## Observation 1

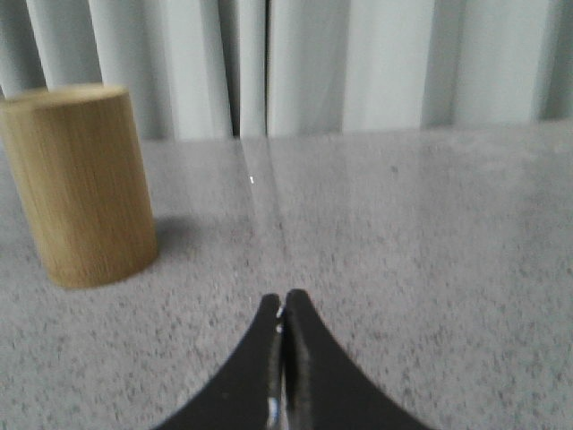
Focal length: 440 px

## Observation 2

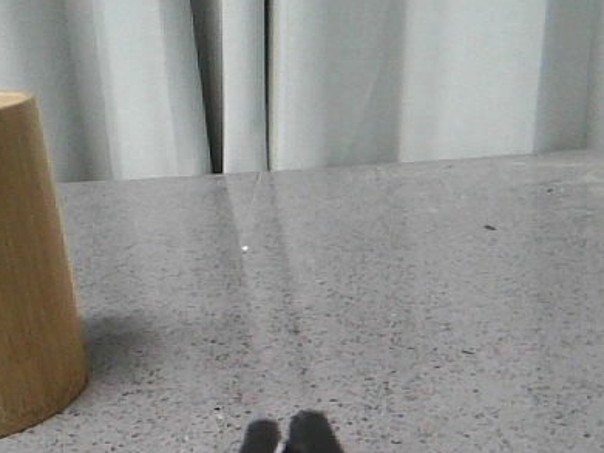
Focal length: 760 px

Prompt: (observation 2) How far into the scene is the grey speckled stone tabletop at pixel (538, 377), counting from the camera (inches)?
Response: 12.7 inches

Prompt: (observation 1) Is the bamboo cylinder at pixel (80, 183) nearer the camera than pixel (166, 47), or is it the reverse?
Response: the bamboo cylinder at pixel (80, 183)

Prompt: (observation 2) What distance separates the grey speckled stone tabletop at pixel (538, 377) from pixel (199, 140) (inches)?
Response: 17.3 inches

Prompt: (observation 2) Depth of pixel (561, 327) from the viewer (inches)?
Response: 14.4 inches

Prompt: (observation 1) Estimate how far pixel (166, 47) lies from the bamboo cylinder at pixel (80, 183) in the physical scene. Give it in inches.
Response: 17.4 inches

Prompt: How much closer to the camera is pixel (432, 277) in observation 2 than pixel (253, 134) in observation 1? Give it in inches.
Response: 9.8 inches

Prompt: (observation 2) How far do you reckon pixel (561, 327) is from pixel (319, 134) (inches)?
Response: 14.1 inches

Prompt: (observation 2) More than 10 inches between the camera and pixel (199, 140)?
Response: yes

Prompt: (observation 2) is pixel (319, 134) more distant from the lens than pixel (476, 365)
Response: yes

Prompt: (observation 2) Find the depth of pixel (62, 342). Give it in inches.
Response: 12.4 inches

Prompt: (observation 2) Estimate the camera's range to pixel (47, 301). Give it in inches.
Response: 12.0 inches

